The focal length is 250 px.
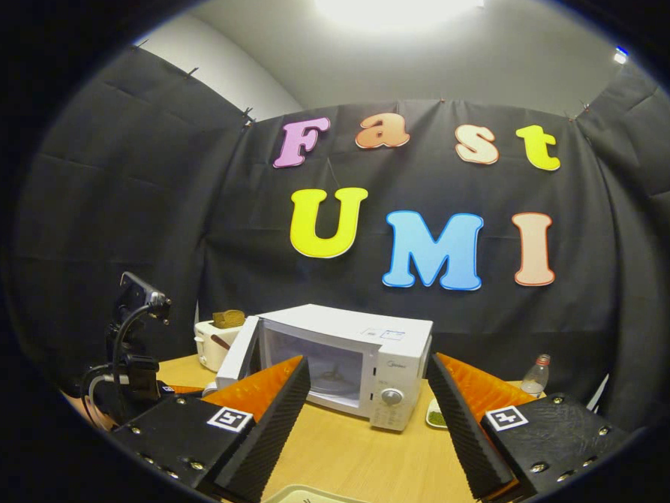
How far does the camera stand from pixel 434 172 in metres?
0.852

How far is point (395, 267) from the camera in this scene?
0.834 m

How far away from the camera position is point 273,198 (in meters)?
1.120

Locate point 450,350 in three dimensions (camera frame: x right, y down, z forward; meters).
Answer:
(0.394, 0.394, 0.704)

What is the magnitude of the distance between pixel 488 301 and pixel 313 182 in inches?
36.05

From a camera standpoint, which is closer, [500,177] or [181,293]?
[500,177]

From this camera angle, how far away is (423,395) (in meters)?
0.518

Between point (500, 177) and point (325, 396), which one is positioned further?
point (500, 177)

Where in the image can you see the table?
(368, 456)

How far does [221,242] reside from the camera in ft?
3.664

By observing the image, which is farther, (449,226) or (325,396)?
(449,226)

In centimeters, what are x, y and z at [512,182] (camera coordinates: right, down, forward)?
(67.7, -32.0, 71.1)

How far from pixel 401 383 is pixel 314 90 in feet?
10.017

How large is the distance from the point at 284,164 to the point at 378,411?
121.3cm

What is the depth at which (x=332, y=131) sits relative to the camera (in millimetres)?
1098

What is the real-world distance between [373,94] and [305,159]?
1859 mm

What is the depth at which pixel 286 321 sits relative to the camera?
0.533 metres

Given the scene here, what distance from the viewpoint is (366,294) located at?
34.13 inches
